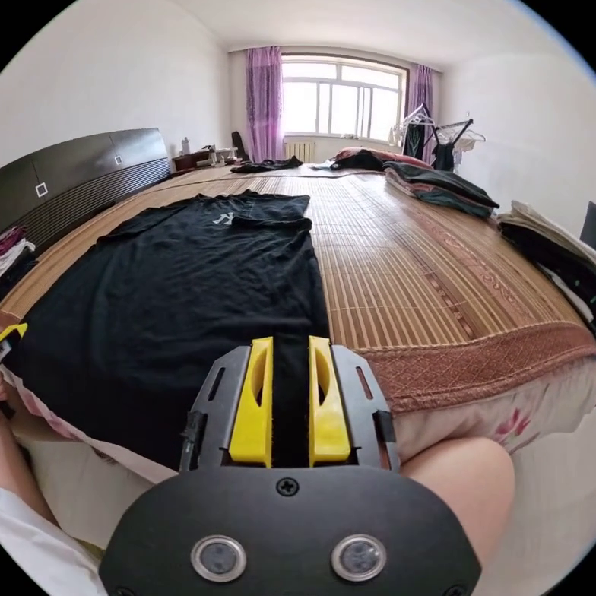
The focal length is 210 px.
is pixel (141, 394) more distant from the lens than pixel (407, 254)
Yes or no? no
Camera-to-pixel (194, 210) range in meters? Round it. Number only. 1.11
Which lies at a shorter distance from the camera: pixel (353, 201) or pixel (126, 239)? pixel (126, 239)
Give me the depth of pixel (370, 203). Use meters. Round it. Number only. 1.20
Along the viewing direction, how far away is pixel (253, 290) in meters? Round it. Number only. 0.55
